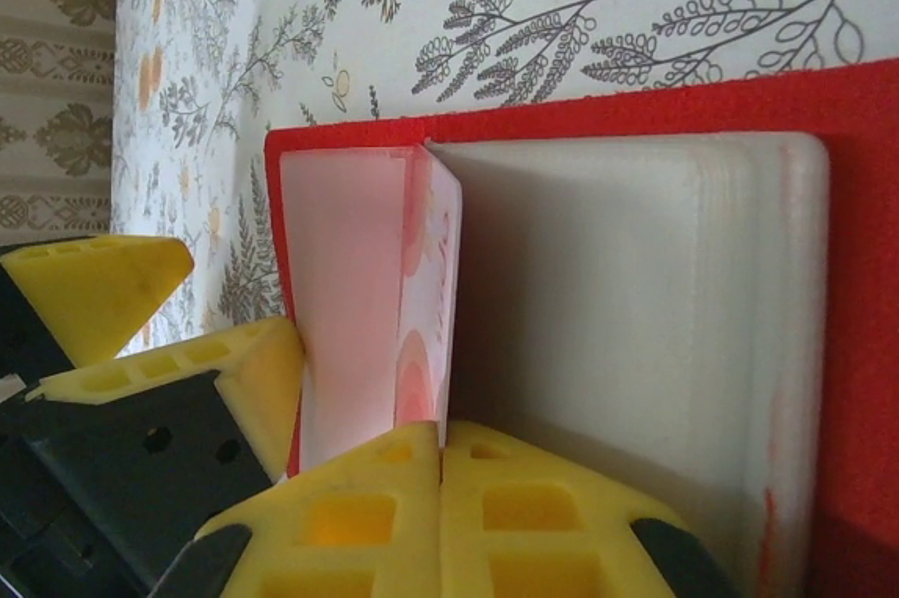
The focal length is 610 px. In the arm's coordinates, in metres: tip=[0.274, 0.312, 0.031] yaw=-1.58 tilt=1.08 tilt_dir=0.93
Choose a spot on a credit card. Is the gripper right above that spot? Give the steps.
Credit card: pixel (428, 271)
Spot straight below the gripper: (530, 436)
Offset right in the image ≈ -0.008 m
Offset up in the image ≈ 0.028 m
Image right, in the arm's axes = (cos(yaw), sin(yaw)) = (cos(-1.58), sin(-1.58)) = (-0.009, -1.000)
Image up, in the arm's axes = (-sin(yaw), cos(yaw)) = (1.000, -0.009)
Move = offset right * image right + offset up * image up = -0.008 * (-0.009, -1.000) + 0.028 * (1.000, -0.009) = (0.028, 0.008) m
New position = tip + move = (0.274, 0.312) + (0.028, 0.008) = (0.302, 0.320) m
Distance to move = sqrt(0.028^2 + 0.008^2) = 0.029 m
Lined up (within 0.02 m)? 0.029 >= 0.02, so no
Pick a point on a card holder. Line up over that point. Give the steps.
Card holder: pixel (616, 317)
Spot straight below the gripper: (530, 436)
Offset right in the image ≈ 0.028 m
Offset up in the image ≈ 0.021 m
Image right, in the arm's axes = (cos(yaw), sin(yaw)) = (cos(-1.58), sin(-1.58)) = (-0.009, -1.000)
Image up, in the arm's axes = (-sin(yaw), cos(yaw)) = (1.000, -0.009)
Move = offset right * image right + offset up * image up = 0.028 * (-0.009, -1.000) + 0.021 * (1.000, -0.009) = (0.021, -0.028) m
New position = tip + move = (0.274, 0.312) + (0.021, -0.028) = (0.295, 0.284) m
Distance to move = sqrt(0.021^2 + (-0.028)^2) = 0.035 m
Lined up to begin with (within 0.02 m)? 0.035 >= 0.02, so no
